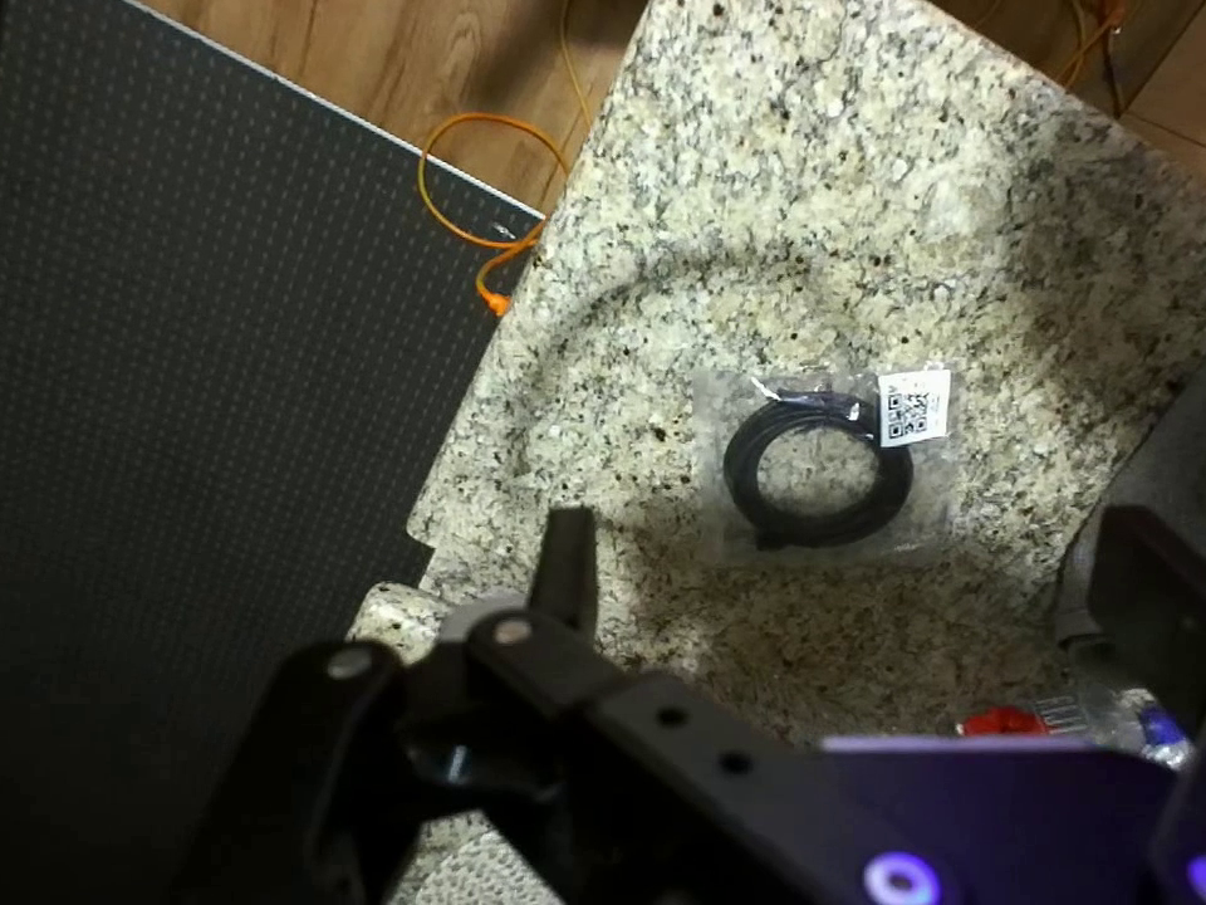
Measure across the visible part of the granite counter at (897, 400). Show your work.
Physical span ≈ 43.6 cm
Opposite edges: (546, 235), (1097, 494)
Span in the image = √((1097 − 546)² + (494 − 235)²) = 609 px
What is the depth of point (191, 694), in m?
2.003
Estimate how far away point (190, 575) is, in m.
1.844
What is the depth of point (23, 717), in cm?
205.5
